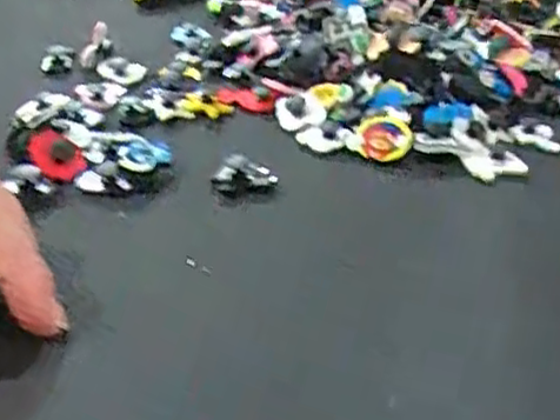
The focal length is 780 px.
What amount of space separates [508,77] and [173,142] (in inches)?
8.42

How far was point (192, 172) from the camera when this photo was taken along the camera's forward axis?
1.189 feet

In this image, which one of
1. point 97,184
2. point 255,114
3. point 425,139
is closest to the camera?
point 97,184

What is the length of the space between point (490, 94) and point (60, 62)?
24.8 cm

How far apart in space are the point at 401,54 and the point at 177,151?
0.144m

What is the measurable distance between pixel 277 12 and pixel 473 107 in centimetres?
17.7

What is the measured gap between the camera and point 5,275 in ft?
0.893

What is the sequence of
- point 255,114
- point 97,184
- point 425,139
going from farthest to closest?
1. point 255,114
2. point 425,139
3. point 97,184

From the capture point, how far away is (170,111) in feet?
1.395

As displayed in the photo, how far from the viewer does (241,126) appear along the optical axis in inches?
16.59

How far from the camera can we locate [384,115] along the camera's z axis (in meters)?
0.407

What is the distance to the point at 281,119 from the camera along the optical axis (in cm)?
42.6

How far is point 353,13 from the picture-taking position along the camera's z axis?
19.99 inches

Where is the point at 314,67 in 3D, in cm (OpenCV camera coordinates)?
(2.1, -8.4, 46.4)

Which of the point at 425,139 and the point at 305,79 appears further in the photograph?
the point at 305,79

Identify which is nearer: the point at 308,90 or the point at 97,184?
the point at 97,184

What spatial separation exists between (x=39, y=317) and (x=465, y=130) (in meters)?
0.239

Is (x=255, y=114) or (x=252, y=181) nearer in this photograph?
(x=252, y=181)

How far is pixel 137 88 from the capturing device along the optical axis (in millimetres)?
445

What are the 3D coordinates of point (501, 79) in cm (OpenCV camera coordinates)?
(13.1, -7.8, 45.3)

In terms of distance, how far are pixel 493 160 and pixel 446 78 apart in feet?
0.242

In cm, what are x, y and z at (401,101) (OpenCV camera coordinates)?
(6.7, -6.0, 42.8)

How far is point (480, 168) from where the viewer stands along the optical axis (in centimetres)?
38.0
